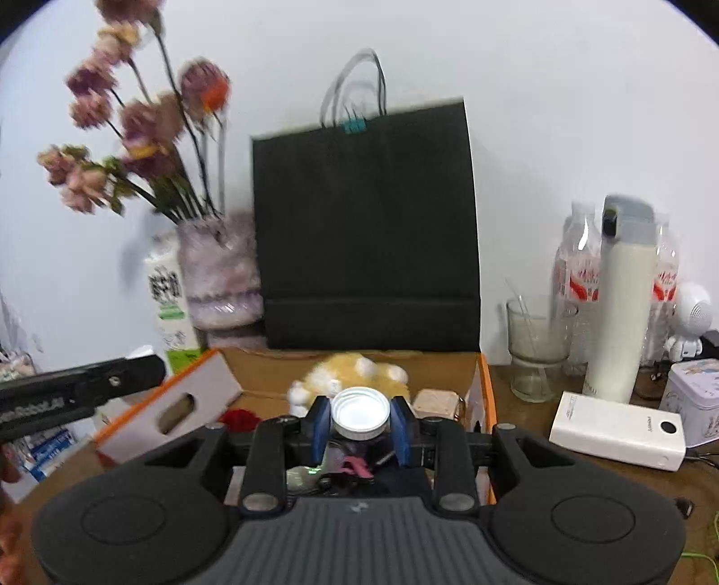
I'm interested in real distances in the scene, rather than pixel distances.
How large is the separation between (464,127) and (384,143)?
0.278 feet

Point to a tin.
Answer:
(694,400)

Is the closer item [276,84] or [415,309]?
[415,309]

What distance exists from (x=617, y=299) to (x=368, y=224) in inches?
10.58

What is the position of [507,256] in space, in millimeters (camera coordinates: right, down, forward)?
(195, -91, 410)

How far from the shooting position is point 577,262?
0.339 metres

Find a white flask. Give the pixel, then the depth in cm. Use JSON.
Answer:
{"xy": [622, 307], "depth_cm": 25.3}

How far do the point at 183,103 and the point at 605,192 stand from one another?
0.533 m

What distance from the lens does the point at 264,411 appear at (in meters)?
0.394

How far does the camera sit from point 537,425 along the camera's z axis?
1.019 feet

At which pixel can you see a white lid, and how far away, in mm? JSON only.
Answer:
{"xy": [361, 410], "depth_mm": 142}

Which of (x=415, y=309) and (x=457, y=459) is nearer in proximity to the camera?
(x=457, y=459)

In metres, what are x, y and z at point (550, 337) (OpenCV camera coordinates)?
(0.199, 0.013, 0.311)

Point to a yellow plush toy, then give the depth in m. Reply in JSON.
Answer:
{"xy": [355, 364], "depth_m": 0.233}

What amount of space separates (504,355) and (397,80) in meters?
0.416

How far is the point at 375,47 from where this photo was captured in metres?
0.347

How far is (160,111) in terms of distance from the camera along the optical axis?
0.256 metres

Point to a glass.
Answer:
(536, 346)

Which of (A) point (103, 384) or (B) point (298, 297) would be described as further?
(B) point (298, 297)

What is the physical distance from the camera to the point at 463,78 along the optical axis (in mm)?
338

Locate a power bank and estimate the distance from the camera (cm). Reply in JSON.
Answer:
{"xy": [618, 430], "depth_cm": 23.3}

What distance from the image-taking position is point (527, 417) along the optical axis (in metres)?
0.326

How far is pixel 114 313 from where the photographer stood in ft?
2.204
